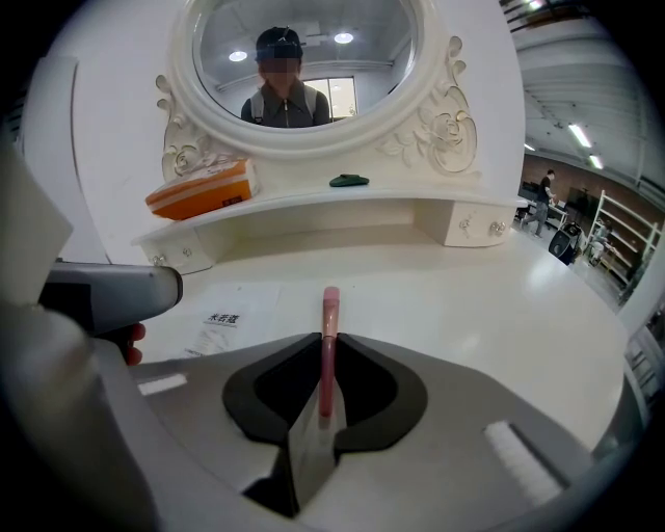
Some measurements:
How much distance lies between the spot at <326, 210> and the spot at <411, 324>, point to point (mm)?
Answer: approximately 238 millimetres
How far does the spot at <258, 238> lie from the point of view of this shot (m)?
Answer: approximately 0.302 metres
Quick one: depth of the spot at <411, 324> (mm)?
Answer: approximately 129 millimetres
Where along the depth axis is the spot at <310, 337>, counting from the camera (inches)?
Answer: approximately 3.9 inches
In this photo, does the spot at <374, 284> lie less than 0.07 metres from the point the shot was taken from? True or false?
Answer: false
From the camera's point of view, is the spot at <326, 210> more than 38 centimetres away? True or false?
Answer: false
